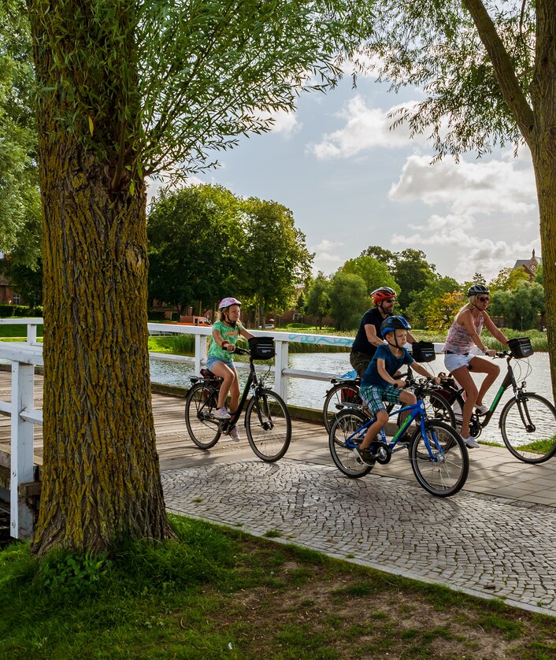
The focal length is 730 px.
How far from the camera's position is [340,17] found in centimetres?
481

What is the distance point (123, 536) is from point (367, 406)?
3.21 meters

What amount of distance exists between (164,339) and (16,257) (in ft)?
37.1

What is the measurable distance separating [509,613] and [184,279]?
50176 mm

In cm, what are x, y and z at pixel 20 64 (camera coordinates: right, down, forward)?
(-161, -166, 455)

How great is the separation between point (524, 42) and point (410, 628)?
34.6 ft

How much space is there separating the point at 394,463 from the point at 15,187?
19161 millimetres

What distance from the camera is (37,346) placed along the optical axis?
15.3 m

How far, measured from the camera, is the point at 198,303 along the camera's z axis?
5669cm

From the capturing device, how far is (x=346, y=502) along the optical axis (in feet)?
20.2

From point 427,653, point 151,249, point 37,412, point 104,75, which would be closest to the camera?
point 427,653

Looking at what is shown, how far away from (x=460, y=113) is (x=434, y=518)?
9084 millimetres

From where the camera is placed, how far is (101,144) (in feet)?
14.4

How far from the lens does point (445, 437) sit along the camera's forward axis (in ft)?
20.5

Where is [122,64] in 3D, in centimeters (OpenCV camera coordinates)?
(-87, -148, 407)

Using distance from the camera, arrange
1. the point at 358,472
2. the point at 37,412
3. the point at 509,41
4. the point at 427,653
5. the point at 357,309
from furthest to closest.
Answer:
the point at 357,309 → the point at 509,41 → the point at 358,472 → the point at 37,412 → the point at 427,653

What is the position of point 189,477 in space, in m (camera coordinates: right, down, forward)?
(-0.87, 1.46, 7.18)

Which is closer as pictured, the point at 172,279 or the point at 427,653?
the point at 427,653

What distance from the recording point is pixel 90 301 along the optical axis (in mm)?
4516

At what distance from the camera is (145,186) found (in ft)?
15.6

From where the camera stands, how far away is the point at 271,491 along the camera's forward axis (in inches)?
259

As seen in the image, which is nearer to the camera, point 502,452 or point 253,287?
point 502,452

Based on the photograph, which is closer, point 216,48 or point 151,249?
point 216,48
